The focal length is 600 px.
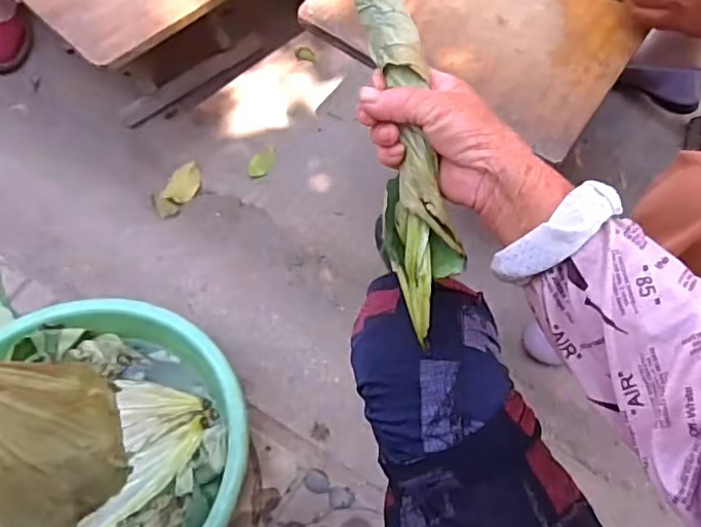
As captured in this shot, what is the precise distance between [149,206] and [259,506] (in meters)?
0.487

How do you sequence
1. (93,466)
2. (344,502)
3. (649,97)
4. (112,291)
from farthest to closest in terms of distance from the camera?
(649,97) > (112,291) > (344,502) > (93,466)

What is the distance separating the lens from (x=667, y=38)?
96.4cm

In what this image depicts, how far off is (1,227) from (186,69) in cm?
39.8

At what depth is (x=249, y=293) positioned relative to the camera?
895mm

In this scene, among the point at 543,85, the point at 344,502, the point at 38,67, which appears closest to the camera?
the point at 543,85

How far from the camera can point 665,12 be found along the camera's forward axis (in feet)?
1.913

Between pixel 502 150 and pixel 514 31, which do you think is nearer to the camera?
pixel 502 150

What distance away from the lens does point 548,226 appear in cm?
34.6

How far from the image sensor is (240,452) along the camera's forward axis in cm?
67.7

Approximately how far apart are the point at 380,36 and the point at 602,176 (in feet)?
2.452

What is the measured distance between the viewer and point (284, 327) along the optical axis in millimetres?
855

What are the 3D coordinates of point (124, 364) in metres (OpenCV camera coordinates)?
(-0.263, 0.118, 0.773)

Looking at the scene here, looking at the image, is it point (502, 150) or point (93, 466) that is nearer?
point (502, 150)

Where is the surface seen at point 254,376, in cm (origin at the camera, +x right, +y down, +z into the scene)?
(-12.0, 14.5, 81.8)

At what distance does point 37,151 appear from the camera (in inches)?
40.72

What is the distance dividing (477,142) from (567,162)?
2.472 ft

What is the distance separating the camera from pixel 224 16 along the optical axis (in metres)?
1.128

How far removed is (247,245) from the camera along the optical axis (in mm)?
972

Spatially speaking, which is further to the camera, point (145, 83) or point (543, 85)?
point (145, 83)

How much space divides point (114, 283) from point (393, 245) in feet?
1.855

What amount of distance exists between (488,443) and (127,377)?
19.78 inches

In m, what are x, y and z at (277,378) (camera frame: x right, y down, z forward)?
(-0.090, 0.148, 0.812)
